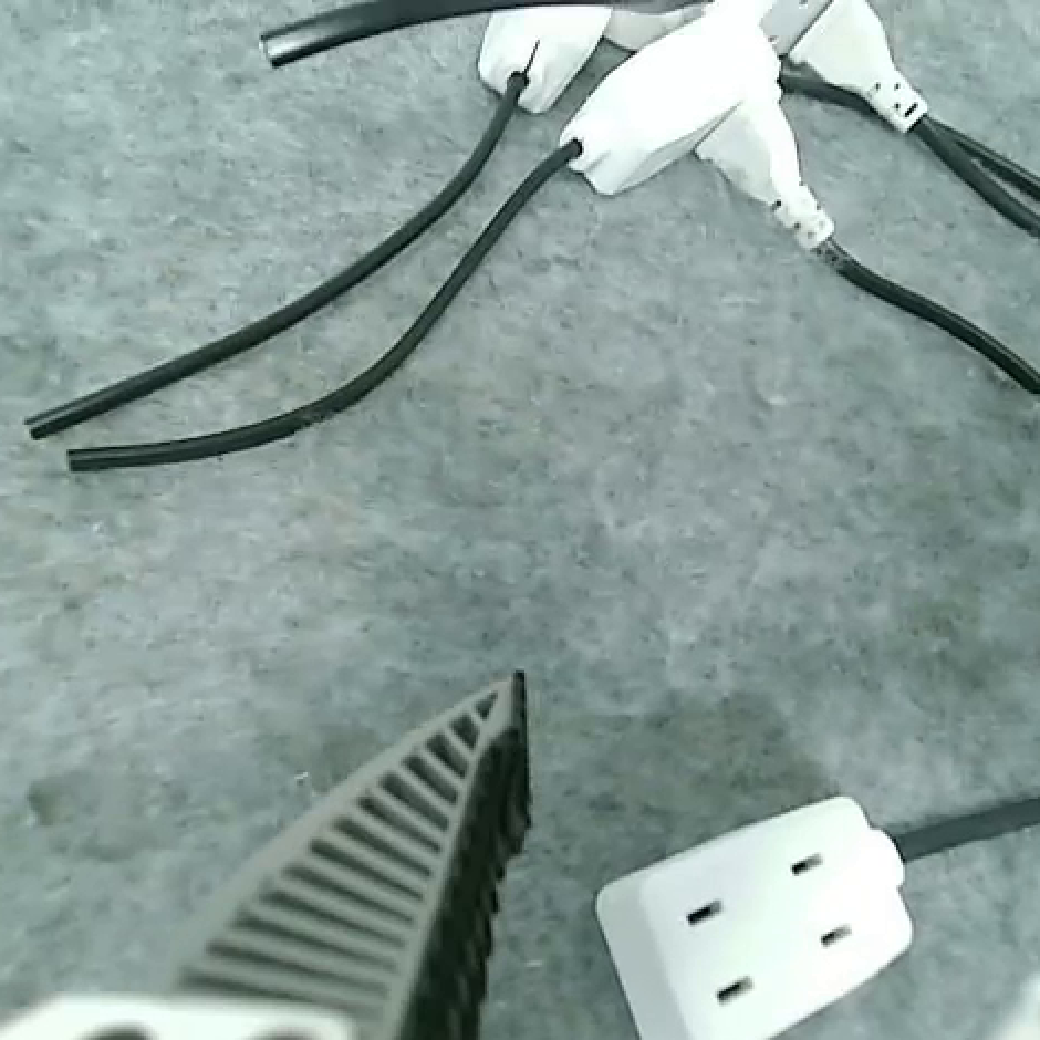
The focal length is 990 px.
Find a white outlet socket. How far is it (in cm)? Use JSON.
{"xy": [755, 928], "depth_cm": 16.0}
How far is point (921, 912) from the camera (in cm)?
19.4
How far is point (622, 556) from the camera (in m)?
0.204
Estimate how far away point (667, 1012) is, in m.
0.155
